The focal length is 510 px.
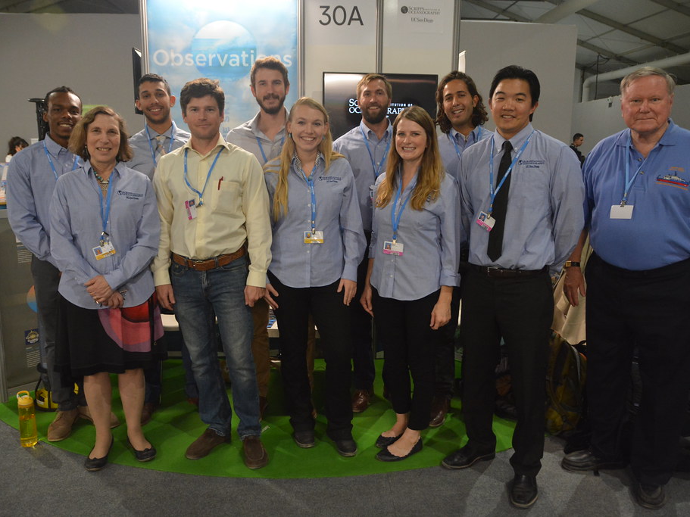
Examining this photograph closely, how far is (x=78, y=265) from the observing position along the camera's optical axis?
7.09ft

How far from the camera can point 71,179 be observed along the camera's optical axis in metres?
2.21

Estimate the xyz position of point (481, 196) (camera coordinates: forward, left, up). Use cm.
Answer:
(216, -58, 27)

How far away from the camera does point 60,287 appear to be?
88.3 inches

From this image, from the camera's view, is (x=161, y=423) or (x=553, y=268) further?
(x=161, y=423)

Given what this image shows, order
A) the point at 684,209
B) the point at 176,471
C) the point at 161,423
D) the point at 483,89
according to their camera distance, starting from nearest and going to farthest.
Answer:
the point at 684,209 < the point at 176,471 < the point at 161,423 < the point at 483,89

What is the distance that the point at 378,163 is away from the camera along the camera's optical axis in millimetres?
2885

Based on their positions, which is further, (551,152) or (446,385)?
(446,385)

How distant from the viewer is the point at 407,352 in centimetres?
241

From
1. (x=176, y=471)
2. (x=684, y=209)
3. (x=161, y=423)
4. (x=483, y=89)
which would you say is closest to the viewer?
(x=684, y=209)

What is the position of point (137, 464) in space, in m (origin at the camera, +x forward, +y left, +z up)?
(2.43, 0.99, -0.98)

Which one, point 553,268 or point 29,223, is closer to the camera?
point 553,268

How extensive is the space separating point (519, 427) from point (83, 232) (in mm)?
2054

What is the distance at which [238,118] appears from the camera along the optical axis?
14.1 ft

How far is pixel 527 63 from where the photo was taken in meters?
9.25

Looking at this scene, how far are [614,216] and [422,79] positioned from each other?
2566 mm

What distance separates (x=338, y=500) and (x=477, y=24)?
9291 millimetres

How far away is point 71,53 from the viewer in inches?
396

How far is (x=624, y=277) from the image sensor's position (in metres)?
2.11

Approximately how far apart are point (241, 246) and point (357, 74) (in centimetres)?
244

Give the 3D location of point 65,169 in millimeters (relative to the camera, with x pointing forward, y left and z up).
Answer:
(2608, 1429, 457)

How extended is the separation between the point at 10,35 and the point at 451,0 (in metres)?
9.84

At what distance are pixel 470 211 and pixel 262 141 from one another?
4.36 feet
